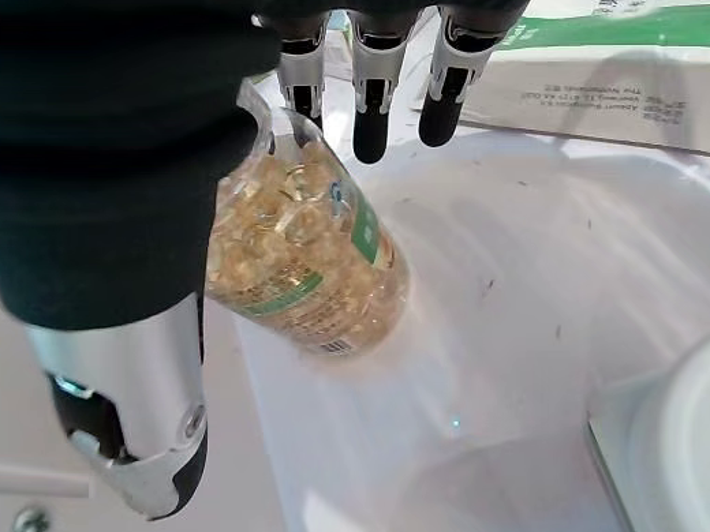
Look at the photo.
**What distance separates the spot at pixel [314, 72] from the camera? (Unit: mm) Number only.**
127

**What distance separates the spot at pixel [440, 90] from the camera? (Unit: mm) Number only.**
128

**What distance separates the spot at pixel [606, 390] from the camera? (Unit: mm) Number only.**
112

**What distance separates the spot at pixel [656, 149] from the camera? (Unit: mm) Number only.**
140

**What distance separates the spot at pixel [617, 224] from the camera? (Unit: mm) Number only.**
134

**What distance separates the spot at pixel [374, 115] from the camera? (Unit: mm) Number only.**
138

